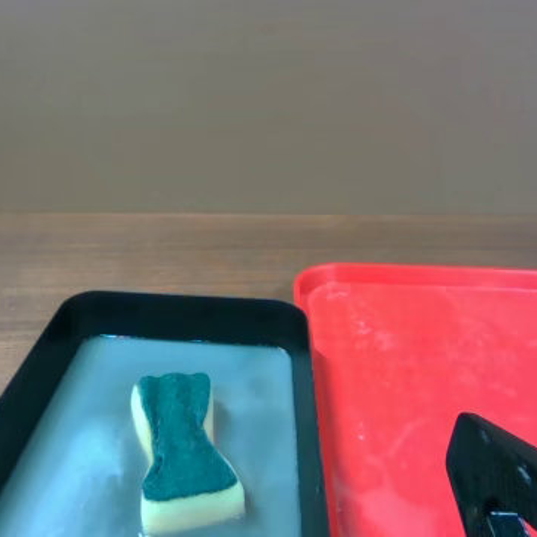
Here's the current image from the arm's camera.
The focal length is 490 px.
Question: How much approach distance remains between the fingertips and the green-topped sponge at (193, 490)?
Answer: The green-topped sponge at (193, 490): 0.10 metres.

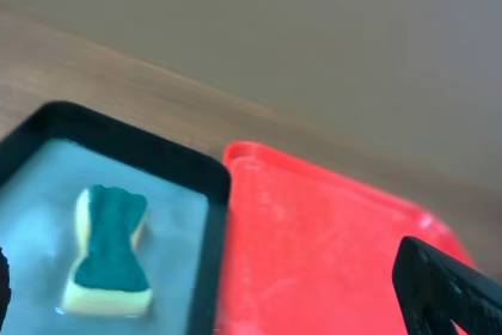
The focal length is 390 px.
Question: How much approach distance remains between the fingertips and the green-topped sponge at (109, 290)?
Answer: The green-topped sponge at (109, 290): 0.10 metres.

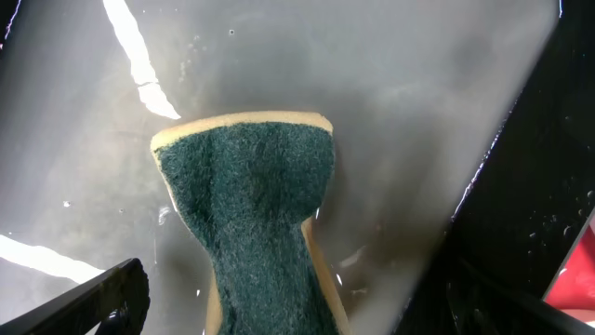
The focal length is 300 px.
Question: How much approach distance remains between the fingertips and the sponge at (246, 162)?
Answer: The sponge at (246, 162): 0.01 metres.

